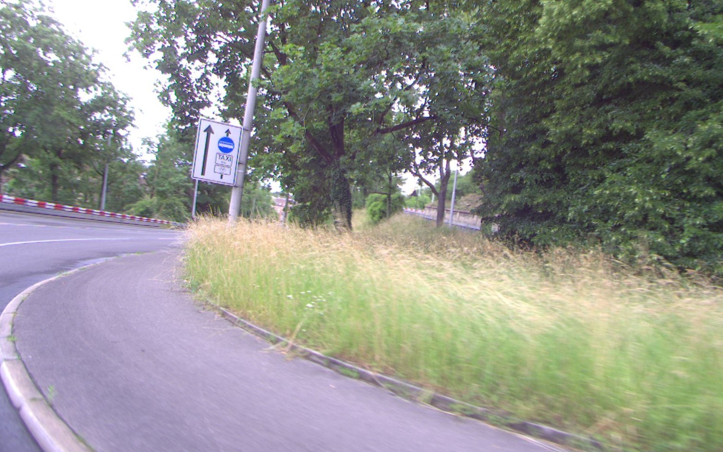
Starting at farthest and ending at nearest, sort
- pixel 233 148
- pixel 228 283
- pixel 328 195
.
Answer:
pixel 328 195 → pixel 233 148 → pixel 228 283

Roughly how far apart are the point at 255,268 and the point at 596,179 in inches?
365

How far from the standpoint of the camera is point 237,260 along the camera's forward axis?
23.7 ft

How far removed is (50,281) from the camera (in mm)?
8692

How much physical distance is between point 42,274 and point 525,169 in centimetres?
1203

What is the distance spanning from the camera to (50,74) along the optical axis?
107 feet

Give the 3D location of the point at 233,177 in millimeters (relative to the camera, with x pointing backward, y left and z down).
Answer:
(-14600, 3879, -1402)

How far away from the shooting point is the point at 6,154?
3165 centimetres

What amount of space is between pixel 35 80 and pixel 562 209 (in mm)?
31873

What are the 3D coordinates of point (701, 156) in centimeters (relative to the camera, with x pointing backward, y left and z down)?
(-877, -651, -127)

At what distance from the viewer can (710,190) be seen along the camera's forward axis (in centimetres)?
898

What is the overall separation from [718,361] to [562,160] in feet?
34.5

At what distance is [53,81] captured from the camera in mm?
31987

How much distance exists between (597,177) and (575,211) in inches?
39.0

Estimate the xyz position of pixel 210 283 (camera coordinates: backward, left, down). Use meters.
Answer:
(-8.16, 2.57, 0.96)

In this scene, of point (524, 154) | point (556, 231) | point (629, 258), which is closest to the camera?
point (629, 258)

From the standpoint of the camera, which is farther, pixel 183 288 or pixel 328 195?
pixel 328 195

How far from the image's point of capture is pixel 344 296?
5.38 meters

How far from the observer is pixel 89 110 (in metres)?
38.9

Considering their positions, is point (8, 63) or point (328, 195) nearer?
point (328, 195)

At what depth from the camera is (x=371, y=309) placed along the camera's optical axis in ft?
17.5

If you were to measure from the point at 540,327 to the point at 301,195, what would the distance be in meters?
19.0

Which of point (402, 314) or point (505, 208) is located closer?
point (402, 314)
